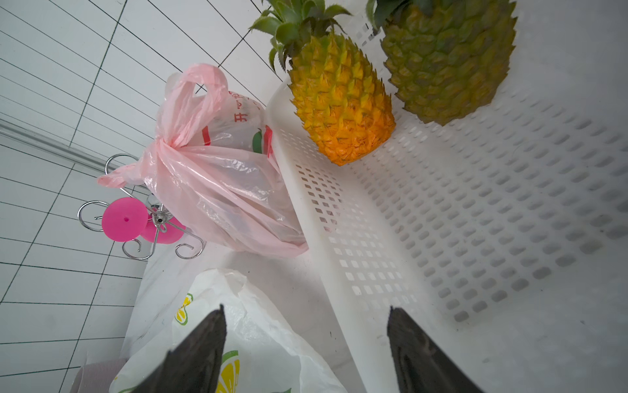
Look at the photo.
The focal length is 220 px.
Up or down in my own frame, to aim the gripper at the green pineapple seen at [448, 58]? up
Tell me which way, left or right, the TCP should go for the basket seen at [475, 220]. right
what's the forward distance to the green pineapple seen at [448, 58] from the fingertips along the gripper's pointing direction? 5.4 inches
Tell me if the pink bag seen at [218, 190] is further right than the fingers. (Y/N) N
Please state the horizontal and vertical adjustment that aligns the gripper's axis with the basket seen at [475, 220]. 6.2 inches right, 0.9 inches down
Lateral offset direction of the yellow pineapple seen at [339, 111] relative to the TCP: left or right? right
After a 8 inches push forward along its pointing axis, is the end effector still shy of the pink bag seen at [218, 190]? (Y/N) N
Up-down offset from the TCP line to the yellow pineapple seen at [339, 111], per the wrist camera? 2.3 inches up
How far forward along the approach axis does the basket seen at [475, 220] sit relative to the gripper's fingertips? 4.4 inches
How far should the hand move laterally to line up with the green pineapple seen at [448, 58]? 4.3 inches right
